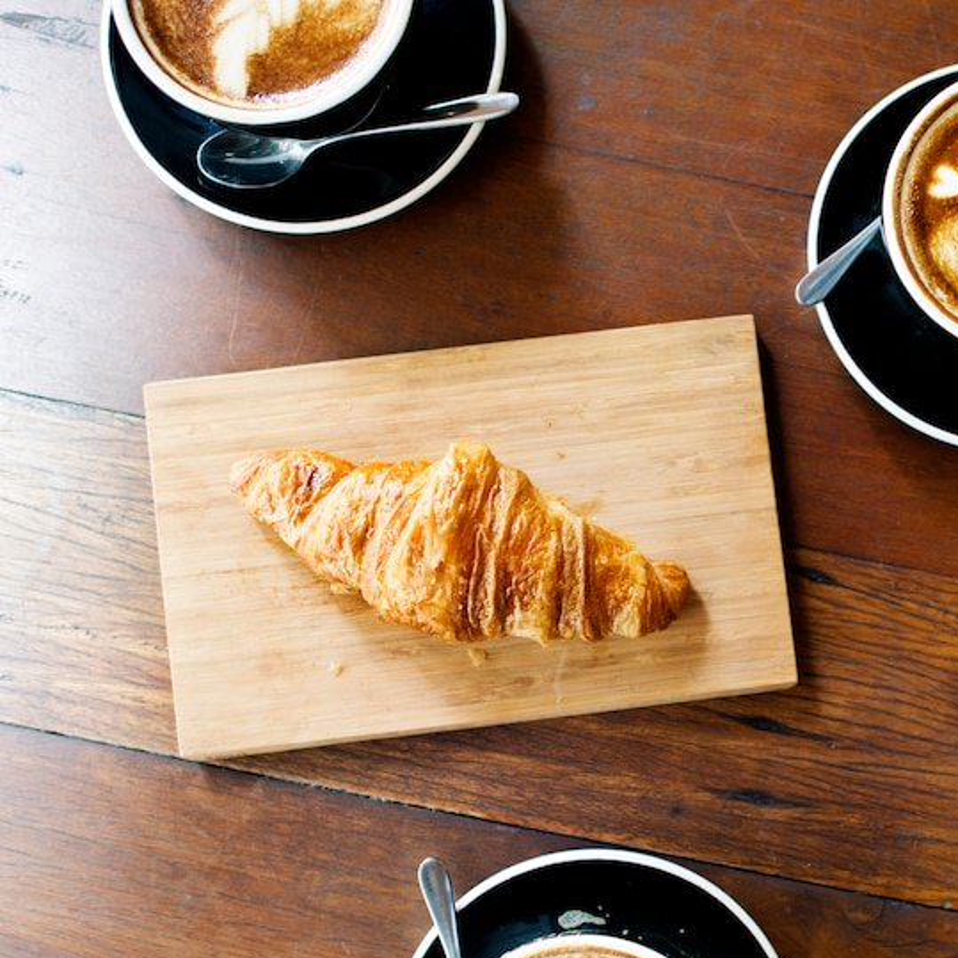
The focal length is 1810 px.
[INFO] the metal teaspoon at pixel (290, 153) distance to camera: 66 centimetres.
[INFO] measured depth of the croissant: 65 centimetres.
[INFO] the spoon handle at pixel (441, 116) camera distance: 67 centimetres.
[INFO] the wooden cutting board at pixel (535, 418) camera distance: 70 centimetres.
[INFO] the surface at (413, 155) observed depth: 68 centimetres.
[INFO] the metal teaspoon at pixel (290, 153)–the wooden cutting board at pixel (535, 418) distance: 14 centimetres.
